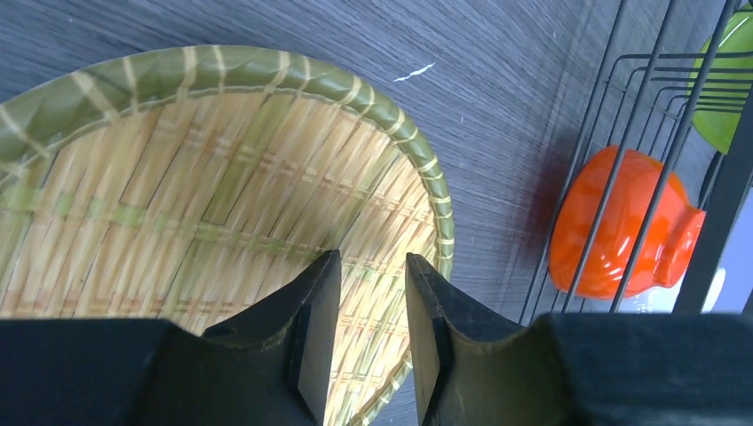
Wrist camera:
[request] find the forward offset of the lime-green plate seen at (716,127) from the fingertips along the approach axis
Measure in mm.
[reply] 187 millimetres
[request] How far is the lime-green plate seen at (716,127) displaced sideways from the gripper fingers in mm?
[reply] 300 millimetres to the right
